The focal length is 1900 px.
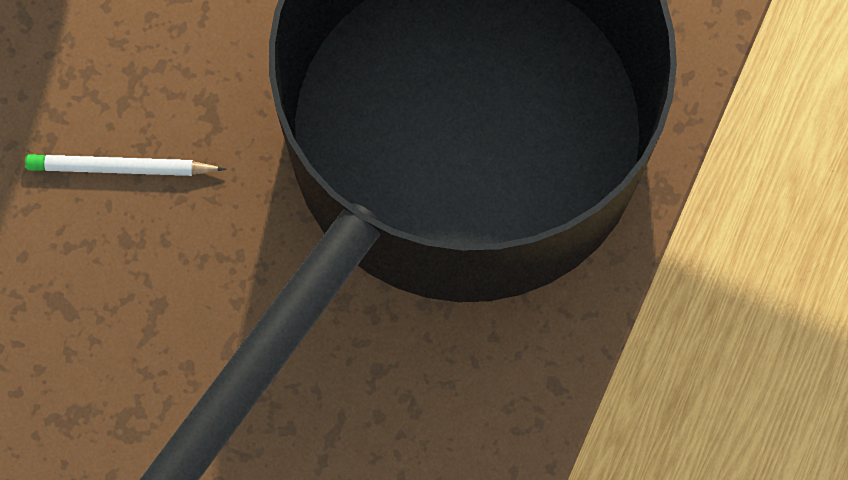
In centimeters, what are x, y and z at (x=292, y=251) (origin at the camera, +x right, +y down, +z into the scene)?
(-7.1, 0.6, 102.4)

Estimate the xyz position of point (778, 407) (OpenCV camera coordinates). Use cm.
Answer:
(32.6, 15.4, 174.9)

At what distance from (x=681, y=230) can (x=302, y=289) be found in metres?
0.953

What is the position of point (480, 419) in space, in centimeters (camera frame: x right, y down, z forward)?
(3.0, 9.4, 99.9)

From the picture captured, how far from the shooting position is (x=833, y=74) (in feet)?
6.028

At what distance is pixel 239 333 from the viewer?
39.82 inches

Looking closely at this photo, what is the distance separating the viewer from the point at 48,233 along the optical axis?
102.6 centimetres

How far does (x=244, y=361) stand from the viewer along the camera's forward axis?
87.3 cm

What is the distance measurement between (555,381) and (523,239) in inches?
4.95

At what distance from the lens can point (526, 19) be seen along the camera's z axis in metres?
1.056

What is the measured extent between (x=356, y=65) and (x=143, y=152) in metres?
0.126

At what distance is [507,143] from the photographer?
103.6cm

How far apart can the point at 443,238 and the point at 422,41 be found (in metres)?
0.114

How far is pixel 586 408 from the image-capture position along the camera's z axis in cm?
100.1

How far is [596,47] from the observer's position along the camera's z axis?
105.2 centimetres

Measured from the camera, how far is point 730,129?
1822 mm

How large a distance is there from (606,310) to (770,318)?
2.591ft

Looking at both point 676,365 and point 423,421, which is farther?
point 676,365

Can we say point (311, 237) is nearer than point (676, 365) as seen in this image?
Yes

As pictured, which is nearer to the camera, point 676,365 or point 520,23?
point 520,23

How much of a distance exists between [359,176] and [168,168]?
0.103 metres
